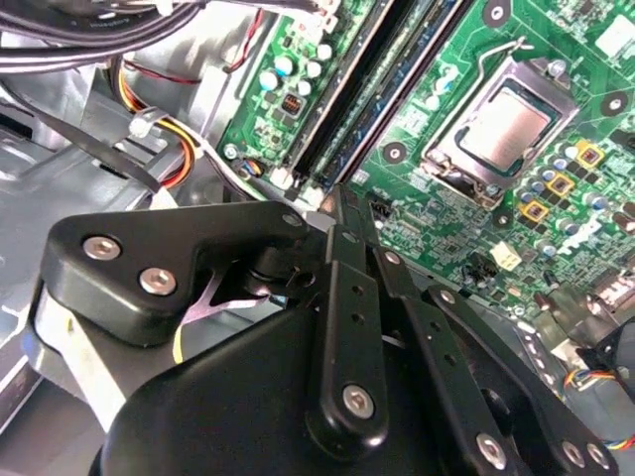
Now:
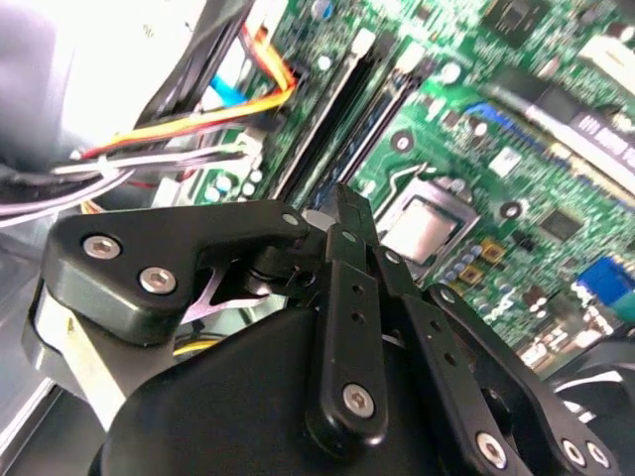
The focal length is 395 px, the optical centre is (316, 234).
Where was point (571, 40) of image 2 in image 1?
out of view
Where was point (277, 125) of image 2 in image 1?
out of view
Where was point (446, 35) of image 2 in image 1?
out of view
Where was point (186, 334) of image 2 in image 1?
hidden
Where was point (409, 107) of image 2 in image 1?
out of view
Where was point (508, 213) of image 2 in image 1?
[611, 106]
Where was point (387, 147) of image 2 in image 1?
[478, 18]
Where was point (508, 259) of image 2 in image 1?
[602, 168]
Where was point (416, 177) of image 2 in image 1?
[510, 55]
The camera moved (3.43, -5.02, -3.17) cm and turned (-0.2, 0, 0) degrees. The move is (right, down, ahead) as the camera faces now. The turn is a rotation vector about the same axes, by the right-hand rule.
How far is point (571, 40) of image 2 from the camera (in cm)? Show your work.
In image 1: out of view, so can't triangulate
Estimated depth ≈ 17.2 cm
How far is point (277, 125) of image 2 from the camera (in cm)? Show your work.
In image 1: out of view, so can't triangulate
Estimated depth ≈ 17.3 cm
